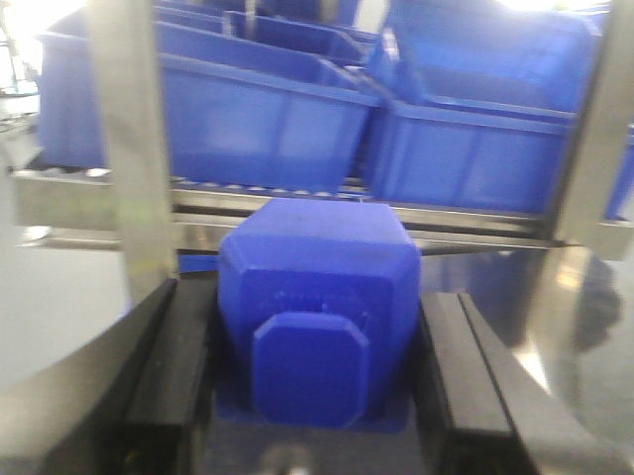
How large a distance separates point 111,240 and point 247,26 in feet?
1.894

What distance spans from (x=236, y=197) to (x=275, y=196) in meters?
0.065

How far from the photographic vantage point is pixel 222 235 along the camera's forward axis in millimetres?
623

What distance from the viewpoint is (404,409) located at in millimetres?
105

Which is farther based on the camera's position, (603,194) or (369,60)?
(369,60)

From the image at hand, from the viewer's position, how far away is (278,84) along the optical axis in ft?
2.181

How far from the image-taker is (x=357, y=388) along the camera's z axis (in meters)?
0.090

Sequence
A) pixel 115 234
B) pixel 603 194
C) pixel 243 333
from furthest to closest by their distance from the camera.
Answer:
1. pixel 603 194
2. pixel 115 234
3. pixel 243 333

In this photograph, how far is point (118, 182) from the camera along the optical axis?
1.808 ft

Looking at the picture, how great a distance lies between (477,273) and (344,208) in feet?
1.928

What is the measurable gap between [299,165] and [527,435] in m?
0.676

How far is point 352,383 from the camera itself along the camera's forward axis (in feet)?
0.295

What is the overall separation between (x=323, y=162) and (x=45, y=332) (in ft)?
4.261

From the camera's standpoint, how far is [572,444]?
67 millimetres

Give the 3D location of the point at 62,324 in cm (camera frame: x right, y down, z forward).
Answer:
(-80.2, 36.2, 163.8)

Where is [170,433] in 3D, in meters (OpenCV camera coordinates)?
(-0.020, 0.032, 0.073)

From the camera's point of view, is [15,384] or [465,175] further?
[465,175]

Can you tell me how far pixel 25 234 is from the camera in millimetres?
629

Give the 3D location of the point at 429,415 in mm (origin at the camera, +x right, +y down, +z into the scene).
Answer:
(22, 35, 87)

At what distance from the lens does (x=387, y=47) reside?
826 mm

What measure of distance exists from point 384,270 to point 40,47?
1.995ft

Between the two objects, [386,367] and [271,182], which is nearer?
[386,367]

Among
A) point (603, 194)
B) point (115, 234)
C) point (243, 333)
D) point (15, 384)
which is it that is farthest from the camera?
point (603, 194)
